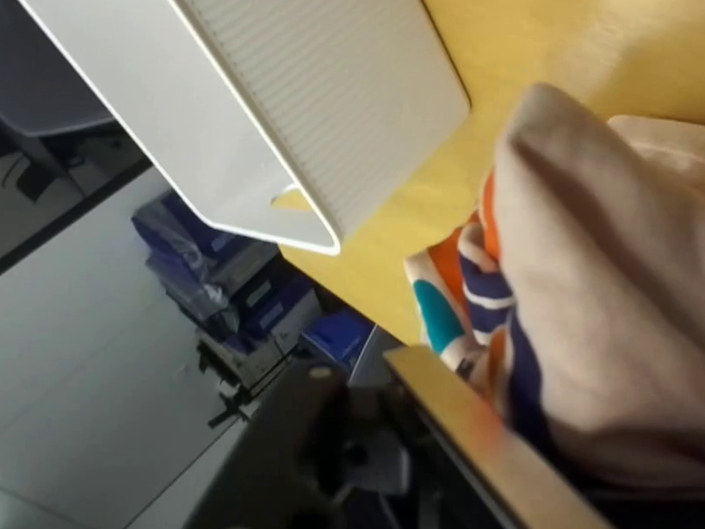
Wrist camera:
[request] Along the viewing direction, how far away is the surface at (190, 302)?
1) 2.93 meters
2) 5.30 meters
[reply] 2
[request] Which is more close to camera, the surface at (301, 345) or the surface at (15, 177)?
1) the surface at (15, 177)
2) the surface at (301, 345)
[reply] 1
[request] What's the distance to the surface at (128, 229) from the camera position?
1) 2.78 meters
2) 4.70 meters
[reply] 2
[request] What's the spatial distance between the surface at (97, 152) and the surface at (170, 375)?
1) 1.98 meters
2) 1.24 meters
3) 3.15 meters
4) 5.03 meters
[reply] 1
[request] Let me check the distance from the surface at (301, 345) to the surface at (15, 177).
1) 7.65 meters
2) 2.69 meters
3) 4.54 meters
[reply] 2
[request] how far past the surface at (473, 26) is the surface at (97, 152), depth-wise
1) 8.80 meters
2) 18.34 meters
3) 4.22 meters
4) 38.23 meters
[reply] 3
